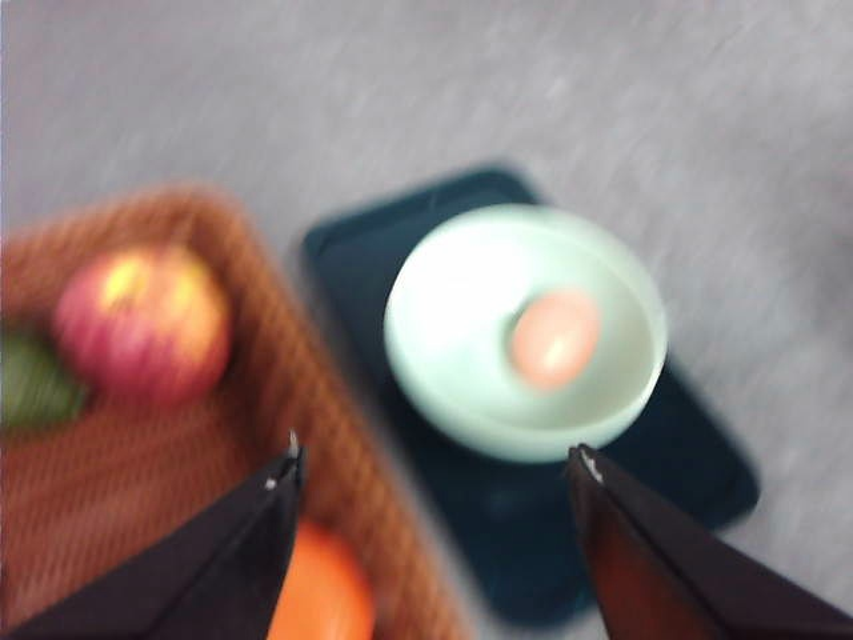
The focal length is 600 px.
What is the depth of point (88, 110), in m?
0.426
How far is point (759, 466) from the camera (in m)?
0.336
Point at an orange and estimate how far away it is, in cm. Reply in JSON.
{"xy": [327, 599], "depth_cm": 22.2}
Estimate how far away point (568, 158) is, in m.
0.442
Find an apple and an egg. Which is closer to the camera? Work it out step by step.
Apple: at (143, 314), depth ≈ 26.1 cm
Egg: at (555, 334), depth ≈ 34.9 cm
Comparison: 26.1 < 34.9
Answer: apple
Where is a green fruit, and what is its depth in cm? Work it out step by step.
Location: (43, 394)
Edge pixels: (42, 340), (42, 424)
Size in pixels = 424 - 340 = 84 px
Actual size ≈ 3.9 cm
Distance = focal length * actual size / size in pixels = 600 * 3.9 / 84 = 27.9 cm
